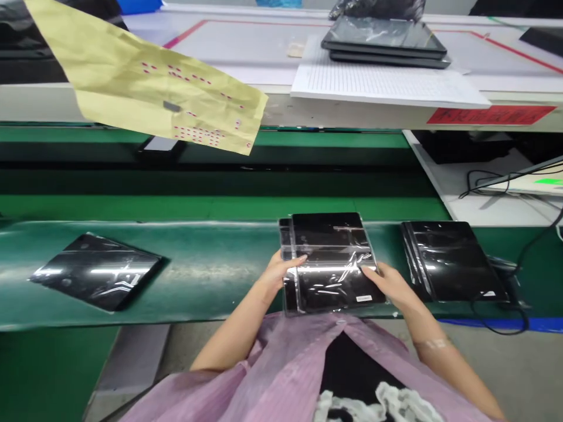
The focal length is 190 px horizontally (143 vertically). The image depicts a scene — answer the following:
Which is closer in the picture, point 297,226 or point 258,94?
point 258,94

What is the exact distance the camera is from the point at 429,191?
0.72 m

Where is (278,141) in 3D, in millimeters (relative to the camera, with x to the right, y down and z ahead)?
(-13, -423, 873)

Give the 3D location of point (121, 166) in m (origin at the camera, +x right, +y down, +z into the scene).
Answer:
(-0.698, -0.258, 0.902)

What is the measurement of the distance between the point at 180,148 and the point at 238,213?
1.601 ft

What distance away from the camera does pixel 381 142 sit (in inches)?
33.25

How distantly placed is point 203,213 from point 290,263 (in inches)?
16.17

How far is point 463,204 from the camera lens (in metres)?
0.60

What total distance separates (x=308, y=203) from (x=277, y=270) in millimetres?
381

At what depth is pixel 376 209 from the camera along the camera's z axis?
633 millimetres

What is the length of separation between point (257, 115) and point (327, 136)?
779 millimetres

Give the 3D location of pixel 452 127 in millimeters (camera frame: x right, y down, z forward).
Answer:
(228, -148, 224)

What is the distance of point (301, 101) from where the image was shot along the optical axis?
211 millimetres

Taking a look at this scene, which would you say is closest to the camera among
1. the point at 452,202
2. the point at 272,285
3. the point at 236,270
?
the point at 272,285

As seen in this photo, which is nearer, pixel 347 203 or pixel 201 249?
pixel 201 249

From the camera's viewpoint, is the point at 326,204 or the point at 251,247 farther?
the point at 326,204

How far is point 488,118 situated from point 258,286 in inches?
19.15

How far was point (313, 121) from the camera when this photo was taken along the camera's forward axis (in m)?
0.23

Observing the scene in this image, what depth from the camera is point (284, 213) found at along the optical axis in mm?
652

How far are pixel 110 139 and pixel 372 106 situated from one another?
3.316 feet

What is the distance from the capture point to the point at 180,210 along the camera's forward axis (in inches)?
26.24

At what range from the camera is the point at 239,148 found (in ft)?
0.93

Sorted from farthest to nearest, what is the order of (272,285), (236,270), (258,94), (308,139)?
(308,139)
(236,270)
(272,285)
(258,94)
